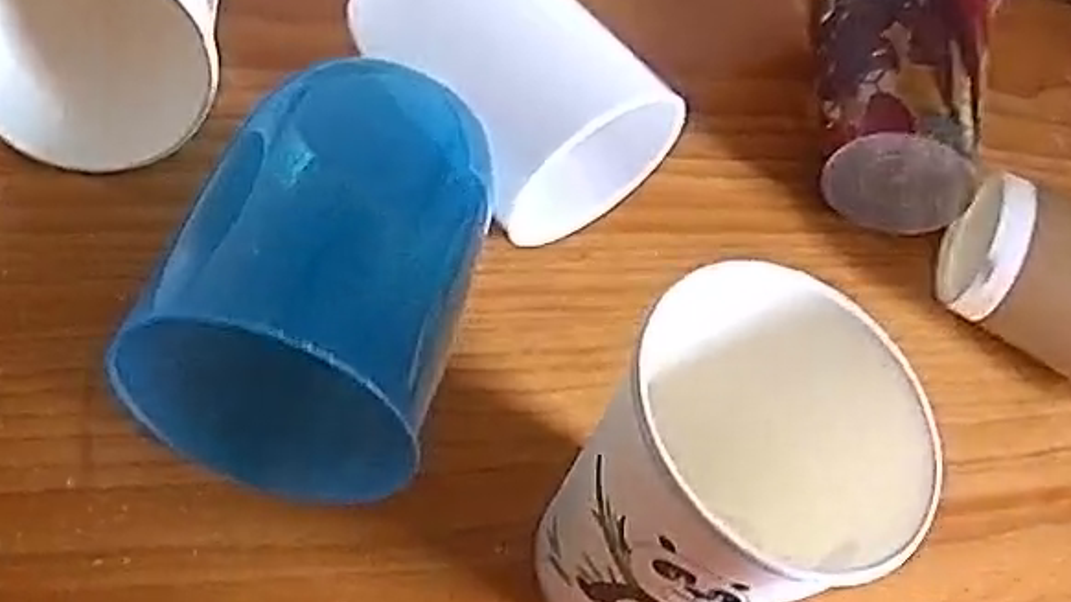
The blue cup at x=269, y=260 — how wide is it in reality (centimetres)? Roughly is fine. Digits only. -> 7
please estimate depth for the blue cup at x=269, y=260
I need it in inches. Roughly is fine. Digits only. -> 9
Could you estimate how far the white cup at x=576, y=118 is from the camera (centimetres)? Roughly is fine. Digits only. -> 29
